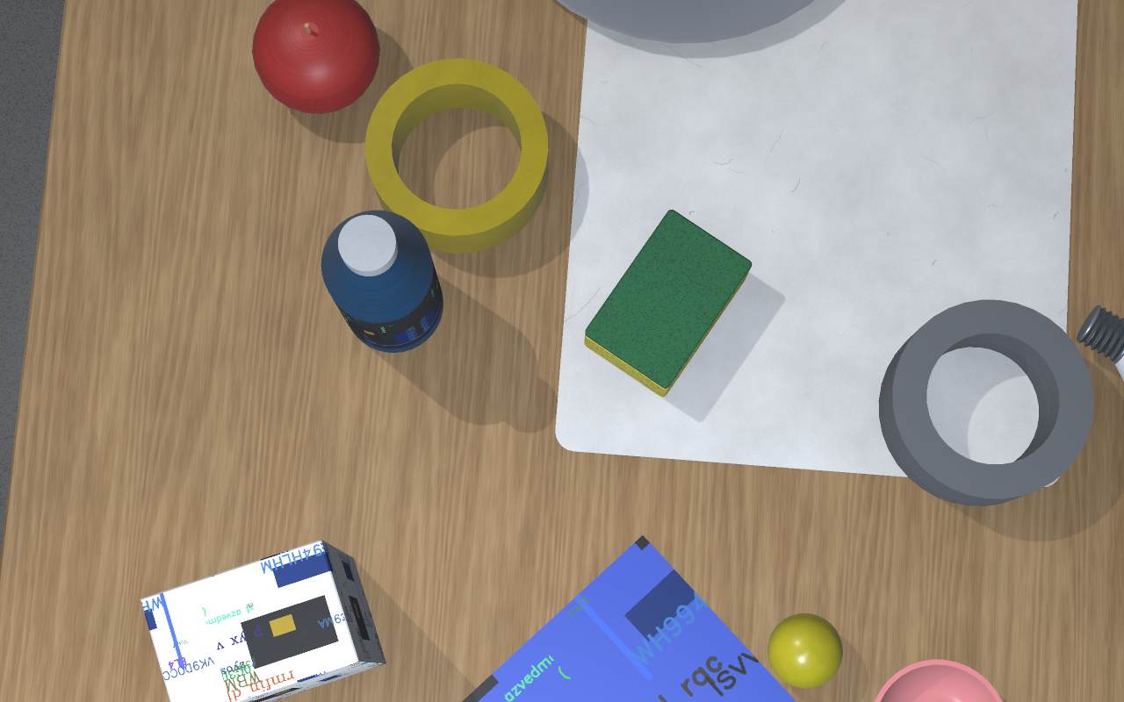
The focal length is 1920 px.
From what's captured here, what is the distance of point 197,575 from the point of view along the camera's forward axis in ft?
3.703

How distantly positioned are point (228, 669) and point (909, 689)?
398mm

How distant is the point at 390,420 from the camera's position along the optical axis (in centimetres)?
114.4

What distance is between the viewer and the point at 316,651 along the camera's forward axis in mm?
965

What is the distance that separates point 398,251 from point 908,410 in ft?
1.012

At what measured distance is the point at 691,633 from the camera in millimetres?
1114

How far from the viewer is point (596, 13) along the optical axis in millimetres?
1168

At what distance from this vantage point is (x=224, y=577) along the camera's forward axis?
97.1cm

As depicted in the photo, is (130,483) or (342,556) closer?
(342,556)

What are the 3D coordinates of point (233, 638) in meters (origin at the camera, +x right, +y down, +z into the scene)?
(-0.165, 0.145, 0.966)

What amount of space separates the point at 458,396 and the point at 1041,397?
1.133 feet

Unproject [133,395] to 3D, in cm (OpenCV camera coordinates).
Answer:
(-25.5, 2.6, 114.7)

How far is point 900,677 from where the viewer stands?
3.599 feet

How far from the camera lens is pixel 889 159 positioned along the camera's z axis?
1.171 meters

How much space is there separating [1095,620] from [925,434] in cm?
15.6

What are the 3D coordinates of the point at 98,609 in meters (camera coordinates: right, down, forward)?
(-0.271, 0.151, 1.125)

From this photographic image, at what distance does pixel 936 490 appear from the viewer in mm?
1117

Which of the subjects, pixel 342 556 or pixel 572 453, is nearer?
pixel 342 556

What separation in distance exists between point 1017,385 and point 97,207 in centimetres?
56.4

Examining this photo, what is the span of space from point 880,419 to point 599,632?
0.686ft
